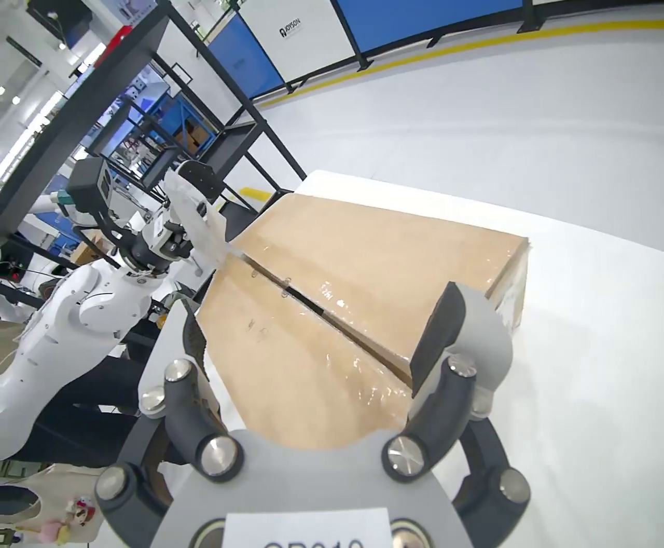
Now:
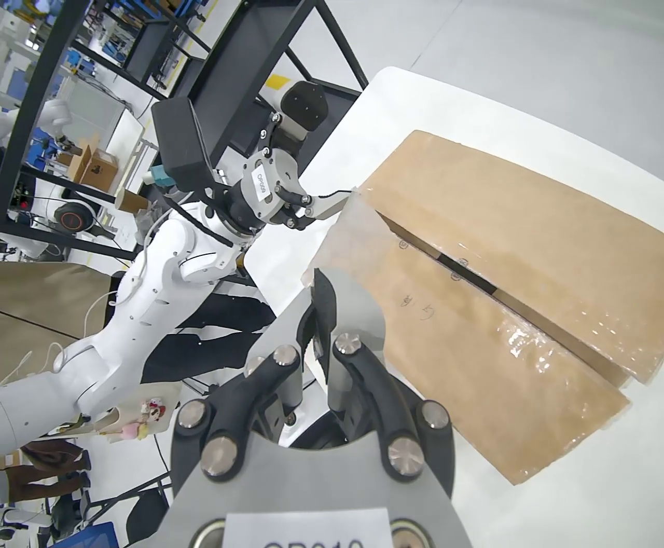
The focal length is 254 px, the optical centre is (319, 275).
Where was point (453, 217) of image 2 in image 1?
[296, 246]
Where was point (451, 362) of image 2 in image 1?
[268, 384]
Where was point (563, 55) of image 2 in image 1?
[489, 160]
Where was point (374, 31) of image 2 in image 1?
[343, 158]
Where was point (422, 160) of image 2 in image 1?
[287, 210]
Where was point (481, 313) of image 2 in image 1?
[299, 325]
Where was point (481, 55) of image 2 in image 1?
[423, 168]
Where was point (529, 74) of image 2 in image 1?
[462, 178]
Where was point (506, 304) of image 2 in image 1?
[319, 313]
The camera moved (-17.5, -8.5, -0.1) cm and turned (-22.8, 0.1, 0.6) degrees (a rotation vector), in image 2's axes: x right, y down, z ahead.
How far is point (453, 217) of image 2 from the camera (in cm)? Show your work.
Same point in image 1: (296, 246)
Lens distortion: small
Without the rotation = (296, 246) rotated by (22.8, -0.1, -0.6) degrees = (291, 133)
Parallax in x = 291 − 453 = -162 px
Pixels from centre = 291 − 319 = -28 px
Depth = (focal length × move right − pixels from centre × move ahead) ÷ parallax = (254 × (-17.5) − (-28) × (-0.1)) ÷ (-162) = (-4445 − 2.8) ÷ (-162) = -4447.8 ÷ (-162) = 27.5 cm
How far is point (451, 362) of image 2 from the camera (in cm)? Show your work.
Same point in image 1: (268, 384)
Lens distortion: small
Without the rotation = (268, 384) rotated by (22.8, -0.1, -0.6) degrees = (272, 277)
Parallax in x = 272 − 451 = -179 px
Pixels from centre = 272 − 319 = -47 px
Depth = (focal length × move right − pixels from centre × move ahead) ÷ parallax = (254 × (-17.5) − (-47) × (-0.1)) ÷ (-179) = (-4445 − 4.7) ÷ (-179) = -4449.7 ÷ (-179) = 24.9 cm
